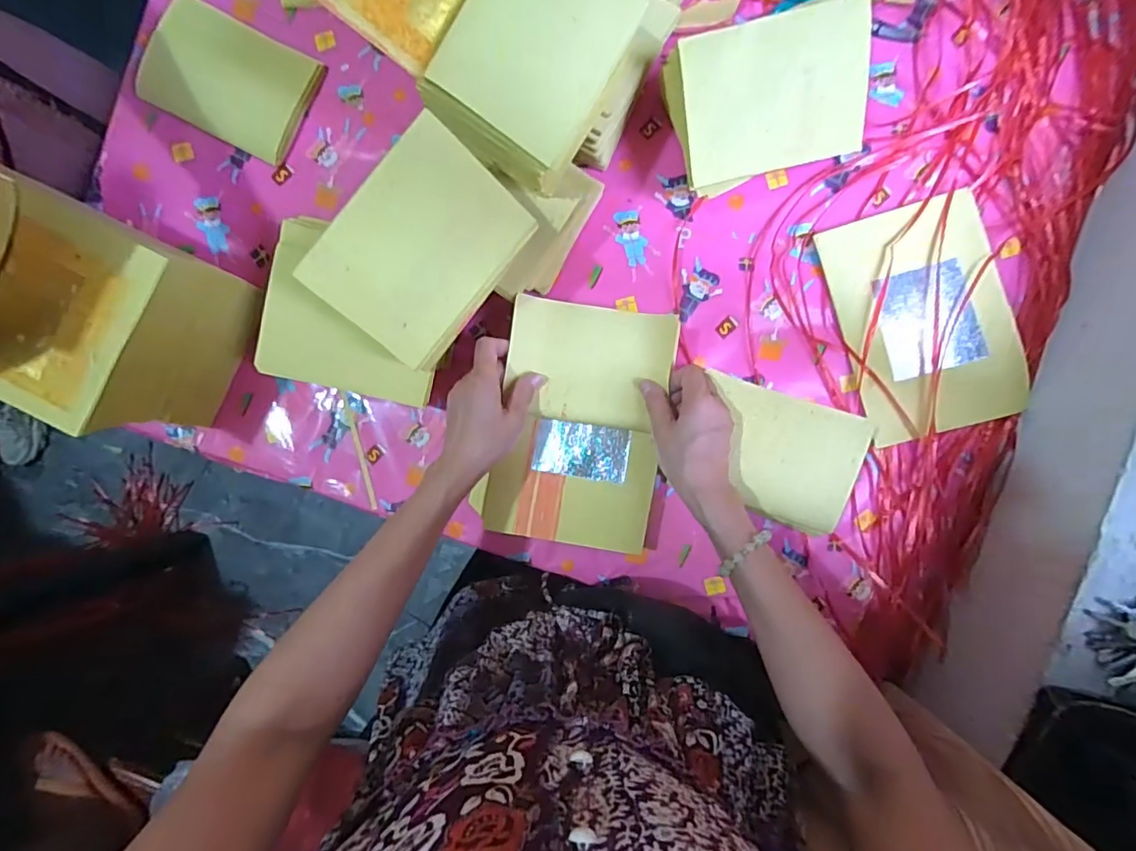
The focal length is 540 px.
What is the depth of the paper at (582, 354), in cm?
51.7
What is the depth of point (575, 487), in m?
0.53
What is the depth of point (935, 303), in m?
0.55
